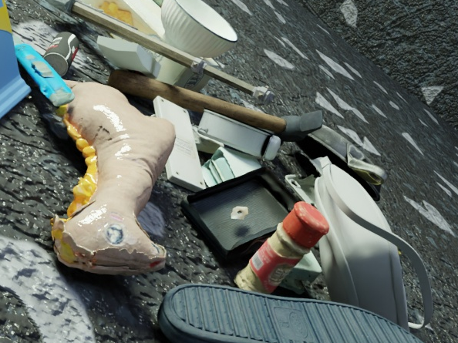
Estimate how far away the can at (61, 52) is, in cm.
81.9
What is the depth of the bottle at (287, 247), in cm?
69.8
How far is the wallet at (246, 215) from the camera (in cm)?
76.1
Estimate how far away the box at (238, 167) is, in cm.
82.3
